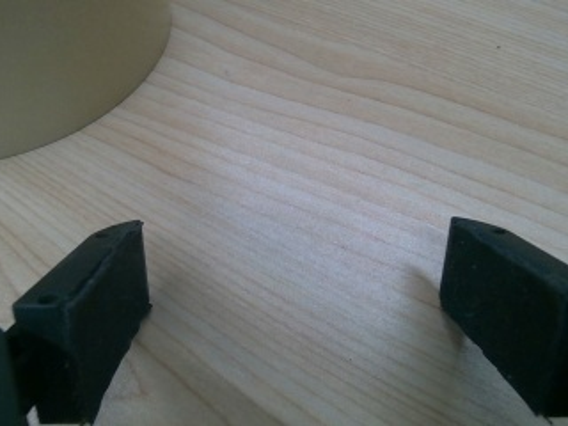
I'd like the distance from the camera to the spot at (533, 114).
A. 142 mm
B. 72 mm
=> A. 142 mm
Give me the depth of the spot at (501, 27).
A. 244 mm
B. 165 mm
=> B. 165 mm
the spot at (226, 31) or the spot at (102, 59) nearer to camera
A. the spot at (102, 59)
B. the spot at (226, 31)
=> A. the spot at (102, 59)
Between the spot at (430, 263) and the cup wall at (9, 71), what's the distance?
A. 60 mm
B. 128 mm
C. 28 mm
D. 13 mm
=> B. 128 mm
